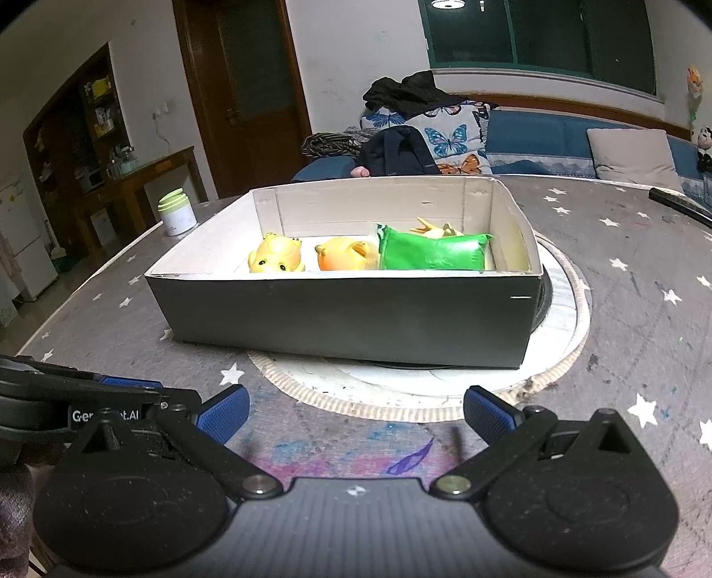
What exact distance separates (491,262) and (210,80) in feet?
8.41

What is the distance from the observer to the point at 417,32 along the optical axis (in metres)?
1.41

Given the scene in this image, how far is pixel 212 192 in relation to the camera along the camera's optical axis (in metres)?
2.31

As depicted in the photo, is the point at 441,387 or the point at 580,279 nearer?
the point at 441,387

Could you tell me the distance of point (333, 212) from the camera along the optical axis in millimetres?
365

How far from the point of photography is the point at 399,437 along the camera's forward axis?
0.561 feet

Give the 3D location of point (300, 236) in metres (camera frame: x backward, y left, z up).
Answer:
(-0.393, 0.067, 0.087)

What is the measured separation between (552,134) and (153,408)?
6.772ft

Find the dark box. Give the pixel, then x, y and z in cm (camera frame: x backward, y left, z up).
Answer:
[347,316], at (-19.7, 0.5, -0.5)

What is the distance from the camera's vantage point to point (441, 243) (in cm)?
19.3

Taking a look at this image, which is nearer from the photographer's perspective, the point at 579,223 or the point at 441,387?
the point at 441,387

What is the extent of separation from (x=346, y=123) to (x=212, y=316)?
1991 mm

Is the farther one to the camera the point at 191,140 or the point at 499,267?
the point at 191,140

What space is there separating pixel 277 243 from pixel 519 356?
197mm

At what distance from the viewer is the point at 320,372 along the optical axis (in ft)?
0.74

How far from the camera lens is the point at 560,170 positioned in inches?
58.71

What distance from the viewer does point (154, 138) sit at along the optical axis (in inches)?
81.81

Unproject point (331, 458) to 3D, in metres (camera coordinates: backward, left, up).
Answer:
(-0.167, 0.013, -0.082)
